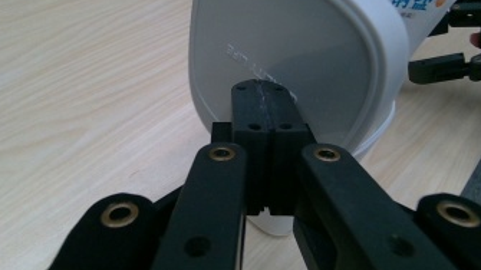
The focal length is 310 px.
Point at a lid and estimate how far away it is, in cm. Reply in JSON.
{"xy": [297, 26], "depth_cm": 9.9}
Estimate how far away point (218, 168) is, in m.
0.069
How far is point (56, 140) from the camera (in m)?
0.240
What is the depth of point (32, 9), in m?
0.340
